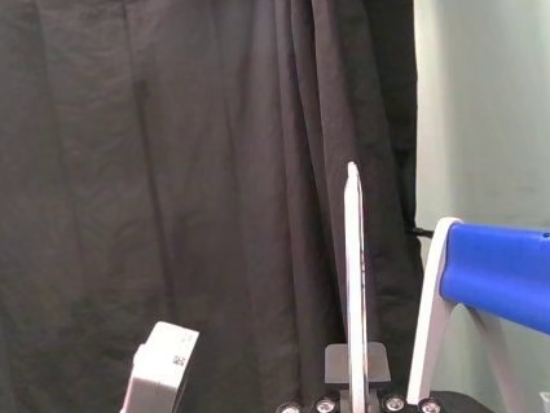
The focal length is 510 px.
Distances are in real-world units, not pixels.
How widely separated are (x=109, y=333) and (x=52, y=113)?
506mm

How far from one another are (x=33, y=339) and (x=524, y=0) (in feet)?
4.04

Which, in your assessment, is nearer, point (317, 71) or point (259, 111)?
point (317, 71)

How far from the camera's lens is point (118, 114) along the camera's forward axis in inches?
45.84

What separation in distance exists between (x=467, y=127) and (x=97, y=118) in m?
0.83

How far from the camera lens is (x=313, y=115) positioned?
94.9 centimetres

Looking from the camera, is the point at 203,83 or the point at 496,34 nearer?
the point at 496,34

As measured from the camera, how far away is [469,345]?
1155 mm

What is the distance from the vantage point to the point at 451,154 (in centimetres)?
118.3

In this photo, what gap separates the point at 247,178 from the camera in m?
1.15

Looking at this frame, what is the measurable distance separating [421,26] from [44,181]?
964 millimetres

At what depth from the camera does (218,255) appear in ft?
3.85

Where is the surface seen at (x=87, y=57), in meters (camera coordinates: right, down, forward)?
(-0.417, -0.334, 1.160)

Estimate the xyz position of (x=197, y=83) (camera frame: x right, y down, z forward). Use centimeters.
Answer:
(-17.3, -27.8, 115.7)

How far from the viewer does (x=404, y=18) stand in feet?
3.71

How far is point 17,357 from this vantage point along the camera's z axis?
1.20 m

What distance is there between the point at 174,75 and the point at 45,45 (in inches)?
11.43

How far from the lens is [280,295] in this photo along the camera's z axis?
3.653 feet

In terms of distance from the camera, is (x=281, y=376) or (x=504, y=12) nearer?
(x=504, y=12)

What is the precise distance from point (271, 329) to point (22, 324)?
0.55 meters

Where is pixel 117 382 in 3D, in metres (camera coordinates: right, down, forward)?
(-0.347, 0.390, 1.193)
